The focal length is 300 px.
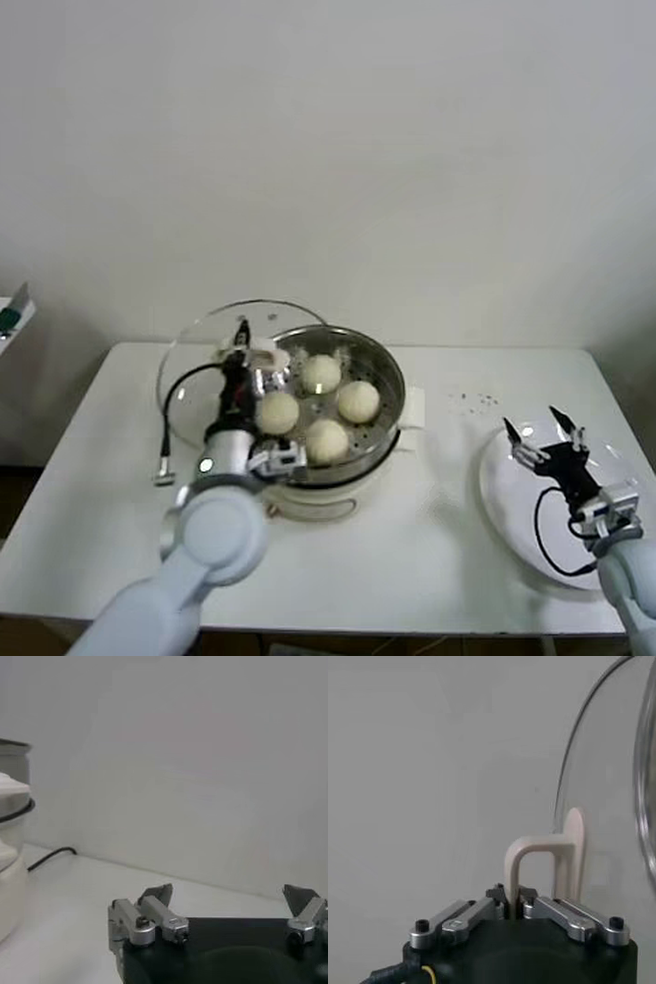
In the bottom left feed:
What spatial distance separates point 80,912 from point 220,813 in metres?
0.272

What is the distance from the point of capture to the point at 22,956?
0.343 metres

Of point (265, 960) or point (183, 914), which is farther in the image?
point (183, 914)

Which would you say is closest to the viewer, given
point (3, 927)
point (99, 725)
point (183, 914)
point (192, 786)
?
point (3, 927)

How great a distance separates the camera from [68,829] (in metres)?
0.658

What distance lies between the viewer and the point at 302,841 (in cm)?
47.2

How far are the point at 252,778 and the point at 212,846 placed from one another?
14.5 cm

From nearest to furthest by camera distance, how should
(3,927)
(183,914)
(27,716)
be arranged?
(3,927) → (183,914) → (27,716)

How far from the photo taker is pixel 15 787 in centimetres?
27.3

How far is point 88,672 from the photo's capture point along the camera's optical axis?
1.878 ft

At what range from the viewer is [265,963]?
0.122 meters

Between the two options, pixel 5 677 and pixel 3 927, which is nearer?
pixel 3 927

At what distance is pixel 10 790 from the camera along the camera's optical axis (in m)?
0.270

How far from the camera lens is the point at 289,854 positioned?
484 mm

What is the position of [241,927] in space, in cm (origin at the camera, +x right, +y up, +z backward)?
(4.3, -5.9, -15.6)

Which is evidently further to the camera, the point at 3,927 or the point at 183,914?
the point at 183,914

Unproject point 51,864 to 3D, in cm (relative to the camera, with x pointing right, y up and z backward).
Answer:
(-20.6, -8.3, -59.4)

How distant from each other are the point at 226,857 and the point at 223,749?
0.194 m

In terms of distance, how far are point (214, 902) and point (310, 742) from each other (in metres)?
0.303

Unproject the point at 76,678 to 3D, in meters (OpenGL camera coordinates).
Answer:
(-0.159, 0.262, -0.585)

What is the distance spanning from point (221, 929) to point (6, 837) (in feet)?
0.834

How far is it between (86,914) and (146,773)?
0.265m

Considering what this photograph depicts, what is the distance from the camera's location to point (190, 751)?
1.703 ft
